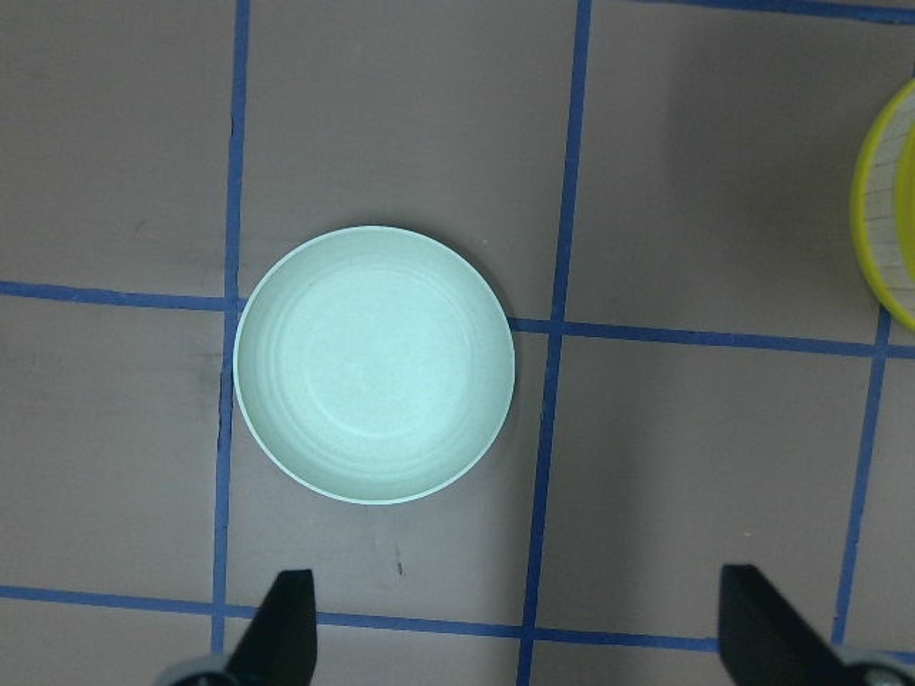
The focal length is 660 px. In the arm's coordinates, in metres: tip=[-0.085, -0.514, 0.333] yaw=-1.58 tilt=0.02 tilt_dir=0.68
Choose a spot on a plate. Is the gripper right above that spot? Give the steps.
Plate: pixel (373, 365)
Where the gripper would land: (484, 383)
Gap right in the image ≈ -0.082 m
Gap up in the image ≈ 0.013 m
Image right, in the arm's axes = (cos(yaw), sin(yaw)) = (cos(-1.58), sin(-1.58)) = (-0.009, -1.000)
Image up, in the arm's axes = (-sin(yaw), cos(yaw)) = (1.000, -0.009)
Move = gap right × image right + gap up × image up = -0.082 × (-0.009, -1.000) + 0.013 × (1.000, -0.009) = (0.014, 0.082) m
New position = tip + move = (-0.085, -0.514) + (0.014, 0.082) = (-0.071, -0.432) m
Length of the move = √(0.014² + 0.082²) = 0.083 m
Lined up (within 0.02 m)? 0.083 ≥ 0.02, so no
